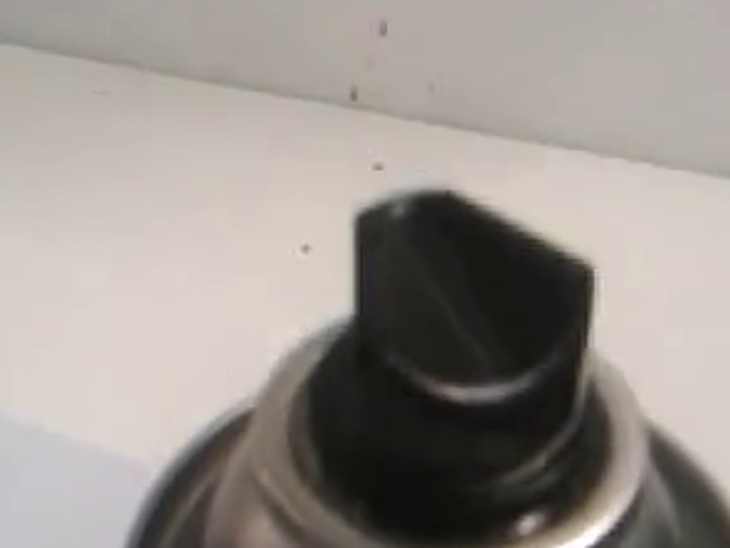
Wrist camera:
Question: Which one is farther, camera-wise: the spot at (521, 492) or the spot at (684, 129)?
Answer: spot at (684, 129)

Question: is the spot at (422, 233) nearer to camera compared to the spot at (112, 482)
True or false?
Answer: True

Question: How far does the camera sit from the spot at (418, 455)? Answer in centimetres. Just the number.
Answer: 9.0

Question: What is the depth value of the spot at (427, 386)? Answer in centimetres. Just the number.
Answer: 8.7

Question: In this image, is the spot at (176, 497) over 6 cm away from the camera? True or false?
Answer: True

